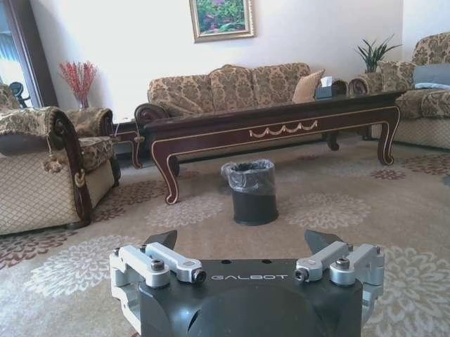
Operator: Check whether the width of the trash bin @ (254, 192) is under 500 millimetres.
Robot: yes
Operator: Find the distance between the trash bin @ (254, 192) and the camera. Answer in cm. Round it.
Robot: The depth is 126 centimetres.
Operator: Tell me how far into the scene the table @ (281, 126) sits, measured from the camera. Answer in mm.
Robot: 1759 millimetres or so.
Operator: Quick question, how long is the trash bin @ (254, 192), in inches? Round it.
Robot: Around 13 inches, longest side.
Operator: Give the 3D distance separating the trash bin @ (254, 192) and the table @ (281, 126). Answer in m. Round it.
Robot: About 0.66 metres.
